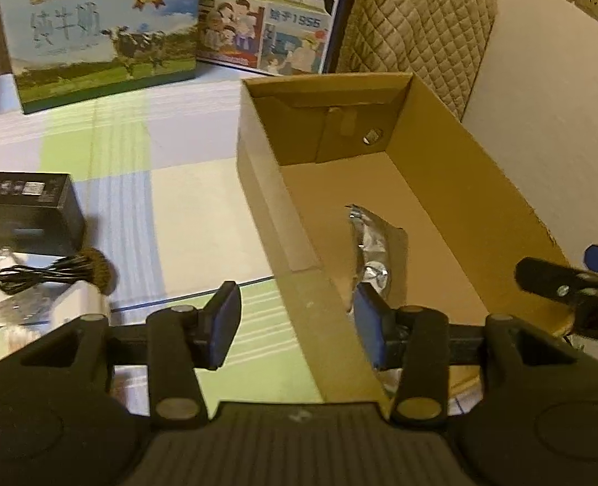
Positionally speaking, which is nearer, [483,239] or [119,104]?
[483,239]

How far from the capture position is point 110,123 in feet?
1.652

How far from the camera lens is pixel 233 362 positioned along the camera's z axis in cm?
35.7

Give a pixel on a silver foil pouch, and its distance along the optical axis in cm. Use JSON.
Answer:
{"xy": [376, 249], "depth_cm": 37.8}

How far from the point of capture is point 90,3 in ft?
1.339

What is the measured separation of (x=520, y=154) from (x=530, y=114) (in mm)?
99

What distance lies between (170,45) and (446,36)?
577mm

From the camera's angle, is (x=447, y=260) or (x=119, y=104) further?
(x=119, y=104)

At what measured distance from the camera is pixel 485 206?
0.399 m

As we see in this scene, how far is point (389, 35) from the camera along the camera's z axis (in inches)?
27.51

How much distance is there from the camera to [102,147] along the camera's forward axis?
0.476 meters

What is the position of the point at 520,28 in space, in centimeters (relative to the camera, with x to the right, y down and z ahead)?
(49.5, -45.7, 72.5)

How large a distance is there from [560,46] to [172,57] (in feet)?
2.457

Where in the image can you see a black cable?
(28, 280)

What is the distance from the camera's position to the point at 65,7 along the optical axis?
0.395 metres

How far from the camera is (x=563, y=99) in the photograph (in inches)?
27.18

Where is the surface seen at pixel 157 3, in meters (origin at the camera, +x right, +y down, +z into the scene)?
(-0.191, -0.312, 0.455)

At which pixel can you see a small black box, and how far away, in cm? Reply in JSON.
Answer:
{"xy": [17, 211], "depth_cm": 31.9}

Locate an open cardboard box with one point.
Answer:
(266, 183)

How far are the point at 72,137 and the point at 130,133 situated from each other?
0.084 m

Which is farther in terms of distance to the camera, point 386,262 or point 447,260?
point 447,260
